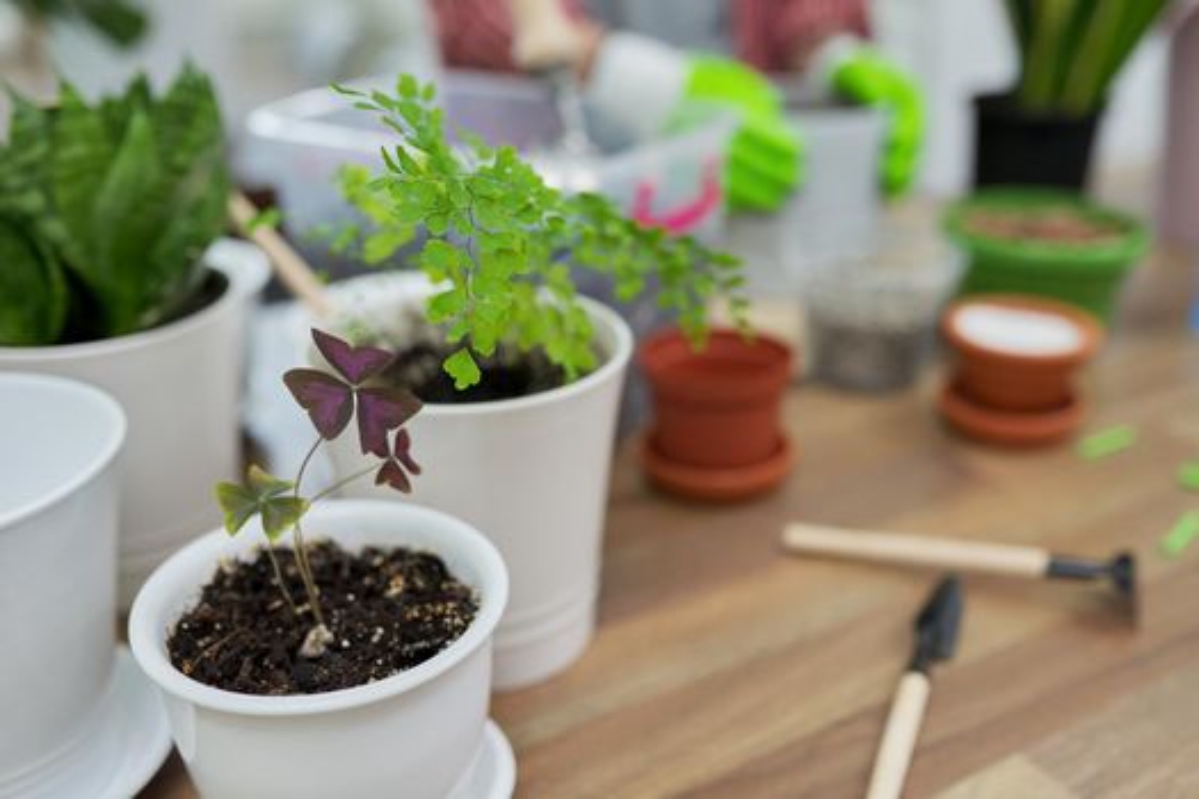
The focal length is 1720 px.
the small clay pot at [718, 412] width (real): 8.4 cm
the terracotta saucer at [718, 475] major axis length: 7.2 cm
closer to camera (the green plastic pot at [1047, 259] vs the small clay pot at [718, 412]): The small clay pot
